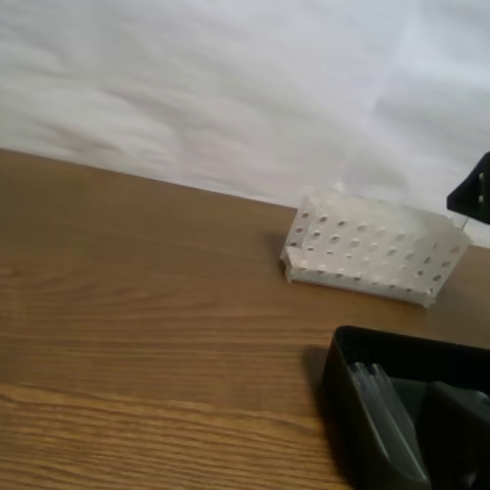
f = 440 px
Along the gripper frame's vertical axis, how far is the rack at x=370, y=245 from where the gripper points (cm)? down by 13.9
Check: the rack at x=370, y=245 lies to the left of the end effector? no
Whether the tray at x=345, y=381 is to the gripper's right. yes
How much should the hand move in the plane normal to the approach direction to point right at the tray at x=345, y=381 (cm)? right by 10.1; down by 15.8
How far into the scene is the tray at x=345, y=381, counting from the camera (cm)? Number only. 32.4
